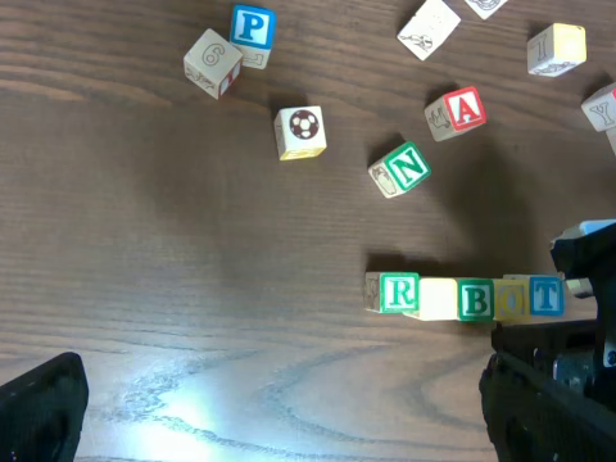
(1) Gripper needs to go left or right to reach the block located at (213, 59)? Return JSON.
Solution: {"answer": "left"}
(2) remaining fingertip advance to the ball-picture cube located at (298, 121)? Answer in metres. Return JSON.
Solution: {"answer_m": 0.228}
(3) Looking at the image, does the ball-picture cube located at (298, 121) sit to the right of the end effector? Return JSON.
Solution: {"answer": true}
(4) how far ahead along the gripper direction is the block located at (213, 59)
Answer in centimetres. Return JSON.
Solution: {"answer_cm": 24.0}
